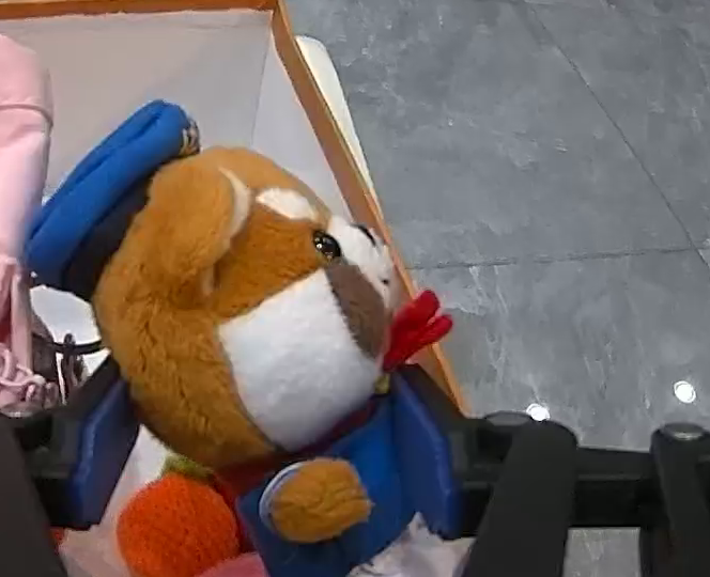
what's the real distance the spot at pixel 464,276 to the spot at pixel 694,170
Report lengths in cm.
=> 52.6 cm.
Which is farther from the spot the photo was taken from, the spot at pixel 694,170 or the spot at pixel 75,8?
=> The spot at pixel 694,170.
So how far away from us is the spot at pixel 59,35 in this picture, in cm?
=> 30.4 cm.
